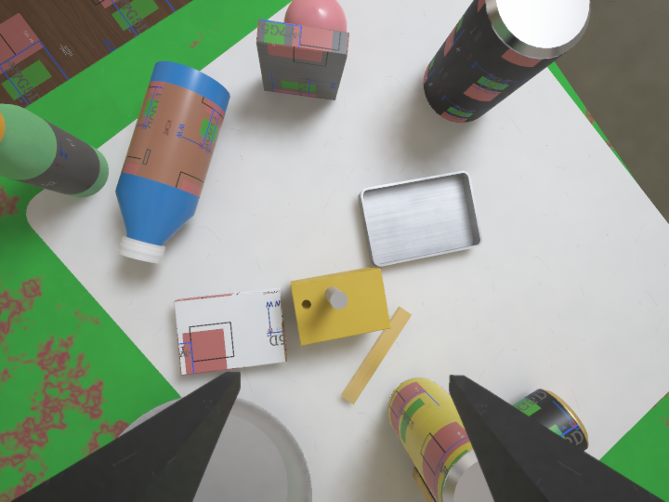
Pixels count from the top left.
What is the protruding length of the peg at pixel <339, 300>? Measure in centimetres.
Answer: ~4.3 cm
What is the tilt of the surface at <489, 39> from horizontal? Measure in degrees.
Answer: ~90 degrees
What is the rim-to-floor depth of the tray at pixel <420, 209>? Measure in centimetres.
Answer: ~1.3 cm
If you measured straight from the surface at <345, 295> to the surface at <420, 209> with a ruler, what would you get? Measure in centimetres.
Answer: ~13.6 cm
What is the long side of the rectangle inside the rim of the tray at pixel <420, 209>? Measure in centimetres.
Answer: ~9.2 cm
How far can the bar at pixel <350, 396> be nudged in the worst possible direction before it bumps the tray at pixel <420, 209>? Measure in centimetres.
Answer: ~3.8 cm
